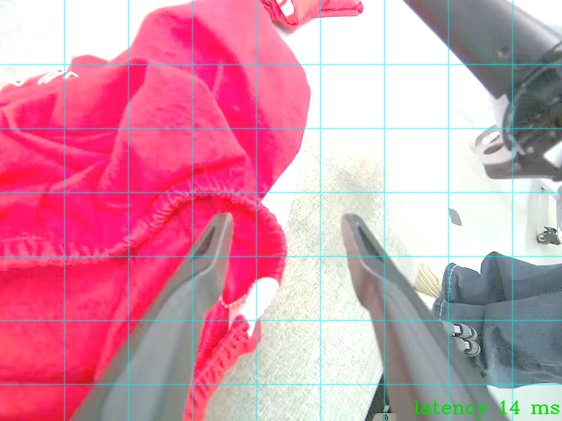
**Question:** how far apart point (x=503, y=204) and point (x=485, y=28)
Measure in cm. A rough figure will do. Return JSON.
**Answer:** {"value_cm": 79}

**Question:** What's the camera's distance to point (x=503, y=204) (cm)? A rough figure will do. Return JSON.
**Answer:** {"value_cm": 70}

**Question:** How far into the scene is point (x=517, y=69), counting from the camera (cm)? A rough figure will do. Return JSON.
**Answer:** {"value_cm": 8}

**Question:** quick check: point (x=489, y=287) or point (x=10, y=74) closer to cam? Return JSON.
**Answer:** {"value": "point (x=10, y=74)"}

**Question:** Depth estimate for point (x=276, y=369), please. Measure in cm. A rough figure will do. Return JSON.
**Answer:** {"value_cm": 16}

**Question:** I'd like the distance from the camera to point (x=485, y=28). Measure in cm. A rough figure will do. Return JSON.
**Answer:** {"value_cm": 9}

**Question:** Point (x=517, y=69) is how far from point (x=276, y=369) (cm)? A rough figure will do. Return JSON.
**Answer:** {"value_cm": 17}

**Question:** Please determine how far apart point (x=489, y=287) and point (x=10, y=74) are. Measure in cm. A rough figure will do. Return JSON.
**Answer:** {"value_cm": 61}

